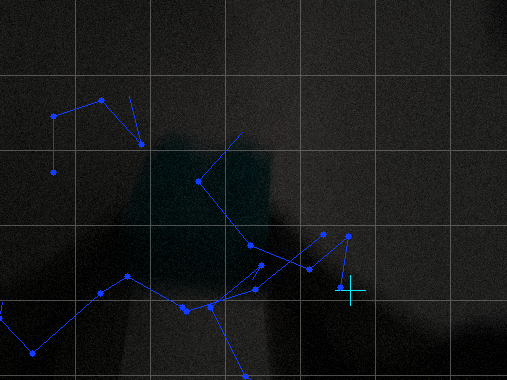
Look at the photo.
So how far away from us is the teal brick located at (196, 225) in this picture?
0.122 m

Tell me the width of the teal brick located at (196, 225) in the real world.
0.031 m

